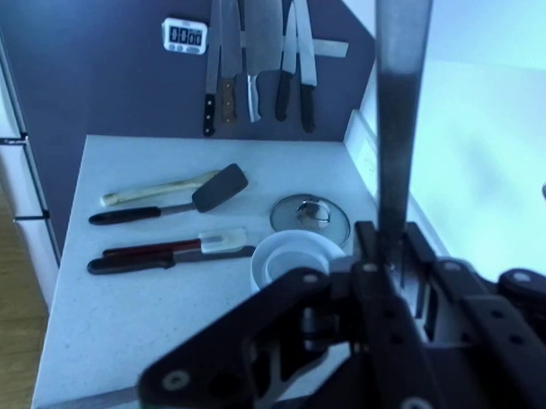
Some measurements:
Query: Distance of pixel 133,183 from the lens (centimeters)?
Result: Approximately 91.4 centimeters.
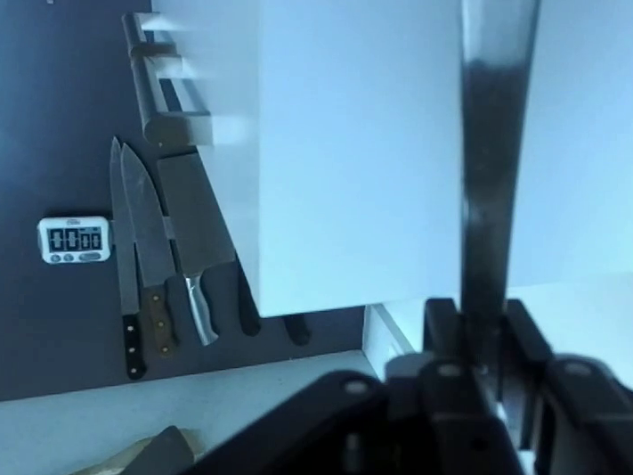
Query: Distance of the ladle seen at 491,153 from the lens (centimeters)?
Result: Approximately 12.4 centimeters.
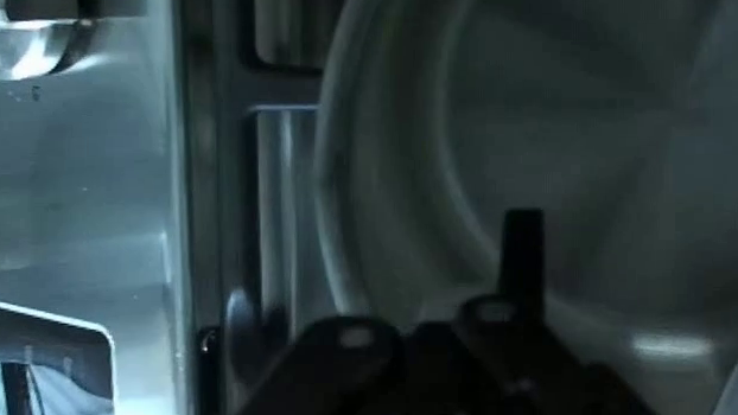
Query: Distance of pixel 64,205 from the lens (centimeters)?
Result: Approximately 33.7 centimeters.
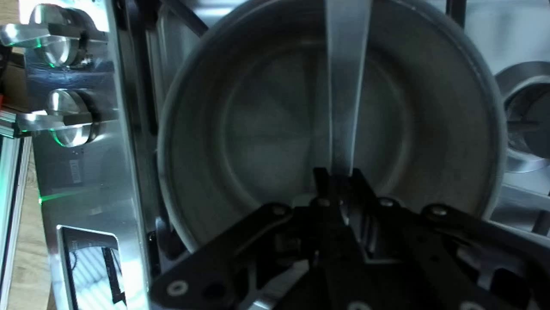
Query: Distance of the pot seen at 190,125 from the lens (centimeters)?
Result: Approximately 18.9 centimeters.
